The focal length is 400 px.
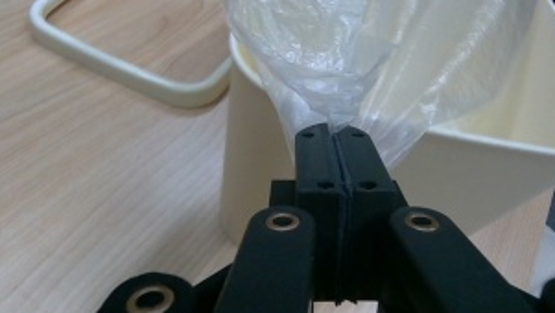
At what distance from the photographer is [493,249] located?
276 millimetres

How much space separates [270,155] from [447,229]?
98 mm

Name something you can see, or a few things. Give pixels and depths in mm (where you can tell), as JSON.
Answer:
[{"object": "bag", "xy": [380, 26]}, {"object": "bin", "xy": [537, 122], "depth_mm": 197}]

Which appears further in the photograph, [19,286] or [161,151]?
[161,151]

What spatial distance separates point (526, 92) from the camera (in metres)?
0.209

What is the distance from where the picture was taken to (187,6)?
0.363m

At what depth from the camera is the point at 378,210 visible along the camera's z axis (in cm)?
8.1

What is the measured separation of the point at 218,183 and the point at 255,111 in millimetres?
134

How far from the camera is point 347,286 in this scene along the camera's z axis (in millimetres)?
84

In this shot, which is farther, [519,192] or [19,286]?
[19,286]

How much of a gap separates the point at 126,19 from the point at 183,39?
51 mm

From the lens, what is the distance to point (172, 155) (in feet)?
0.895

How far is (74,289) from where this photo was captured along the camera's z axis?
0.709ft

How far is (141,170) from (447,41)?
195mm

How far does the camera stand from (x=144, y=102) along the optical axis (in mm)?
294

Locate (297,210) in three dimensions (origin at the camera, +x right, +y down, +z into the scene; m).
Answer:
(0.004, 0.010, 0.077)

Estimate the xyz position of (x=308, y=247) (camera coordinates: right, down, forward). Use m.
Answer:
(0.005, 0.015, 0.067)

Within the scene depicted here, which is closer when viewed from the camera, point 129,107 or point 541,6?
point 541,6
